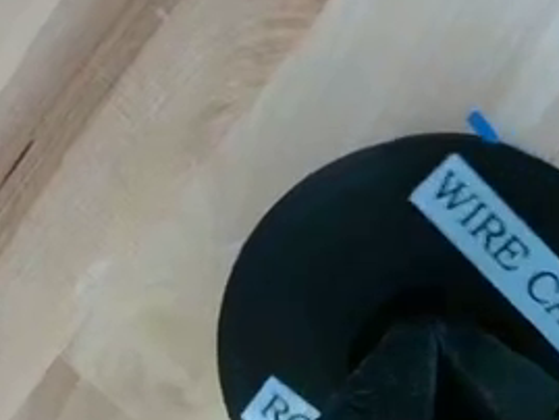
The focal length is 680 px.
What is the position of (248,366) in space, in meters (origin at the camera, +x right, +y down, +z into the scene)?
(-0.006, 0.030, 0.127)

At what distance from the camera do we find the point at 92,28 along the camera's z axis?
0.136 metres

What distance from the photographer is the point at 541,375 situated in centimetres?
7.6

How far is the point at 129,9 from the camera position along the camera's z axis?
134mm

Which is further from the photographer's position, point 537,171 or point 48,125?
point 48,125

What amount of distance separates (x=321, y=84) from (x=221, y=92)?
19mm

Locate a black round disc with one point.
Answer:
(439, 302)

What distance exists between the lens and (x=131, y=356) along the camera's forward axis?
0.139 meters

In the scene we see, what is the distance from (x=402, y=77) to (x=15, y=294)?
9.0 cm

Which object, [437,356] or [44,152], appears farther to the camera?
[44,152]

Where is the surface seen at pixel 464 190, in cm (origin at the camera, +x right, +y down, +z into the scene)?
(3.2, -0.3, 11.4)

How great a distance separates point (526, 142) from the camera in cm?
11.9

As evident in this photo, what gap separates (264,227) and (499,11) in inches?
2.27

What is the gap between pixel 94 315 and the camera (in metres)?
0.140

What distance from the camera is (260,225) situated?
0.126m

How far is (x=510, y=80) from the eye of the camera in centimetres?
11.9

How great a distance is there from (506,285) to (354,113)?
42mm

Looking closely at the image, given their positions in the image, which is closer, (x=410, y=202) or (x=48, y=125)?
(x=410, y=202)
